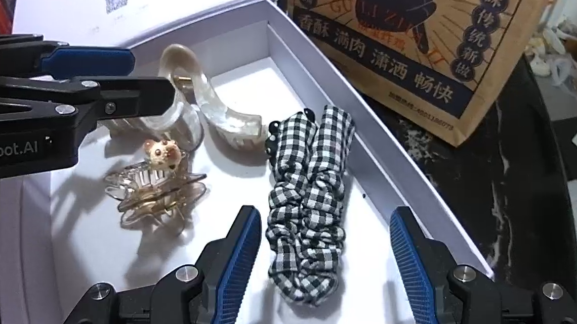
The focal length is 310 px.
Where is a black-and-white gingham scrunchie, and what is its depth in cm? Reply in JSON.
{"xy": [310, 205], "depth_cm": 12.2}
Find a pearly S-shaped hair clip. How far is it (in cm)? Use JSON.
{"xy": [226, 109], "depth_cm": 17.5}
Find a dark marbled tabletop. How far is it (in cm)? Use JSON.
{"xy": [509, 190], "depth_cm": 18.3}
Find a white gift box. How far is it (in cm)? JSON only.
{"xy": [383, 159], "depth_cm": 14.9}
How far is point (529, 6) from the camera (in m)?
0.12
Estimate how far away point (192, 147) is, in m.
0.19
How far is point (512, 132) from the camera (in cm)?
21.4
